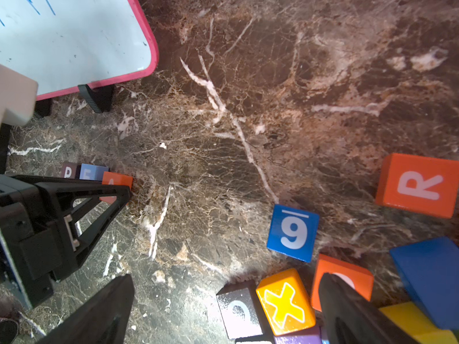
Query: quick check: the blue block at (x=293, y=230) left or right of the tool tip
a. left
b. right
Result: b. right
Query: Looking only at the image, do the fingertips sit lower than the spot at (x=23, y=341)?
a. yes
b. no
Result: b. no
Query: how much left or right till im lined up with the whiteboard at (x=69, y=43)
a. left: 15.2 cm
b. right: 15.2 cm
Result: a. left: 15.2 cm
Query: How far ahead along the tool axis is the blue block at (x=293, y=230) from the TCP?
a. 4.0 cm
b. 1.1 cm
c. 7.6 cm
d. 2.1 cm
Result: a. 4.0 cm
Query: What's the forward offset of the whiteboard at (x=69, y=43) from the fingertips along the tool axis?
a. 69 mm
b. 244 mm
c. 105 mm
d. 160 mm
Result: d. 160 mm
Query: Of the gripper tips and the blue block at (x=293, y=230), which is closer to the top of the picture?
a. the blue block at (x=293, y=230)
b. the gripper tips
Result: a. the blue block at (x=293, y=230)
